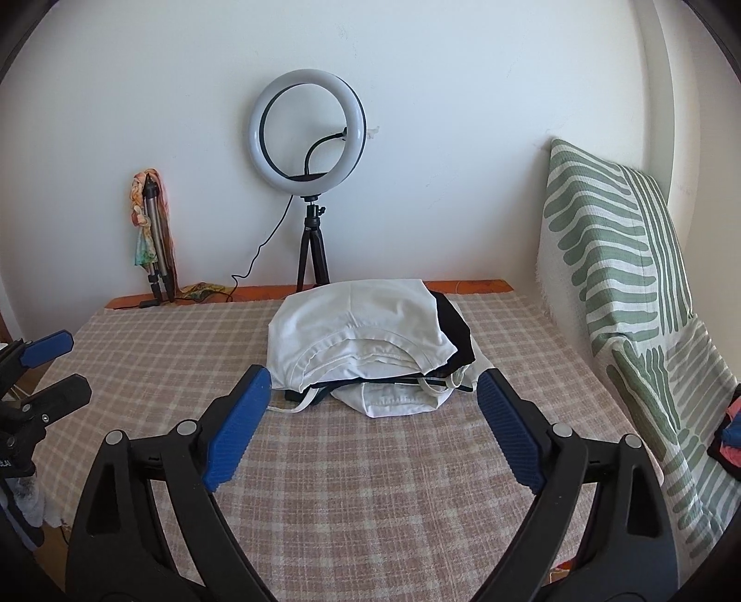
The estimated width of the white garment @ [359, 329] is 0.23 m.
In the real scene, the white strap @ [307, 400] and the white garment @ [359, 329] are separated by 0.12 m, point to point.
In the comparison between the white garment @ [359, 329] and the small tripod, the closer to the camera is the white garment.
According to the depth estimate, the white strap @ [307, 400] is 0.34 m from the camera.
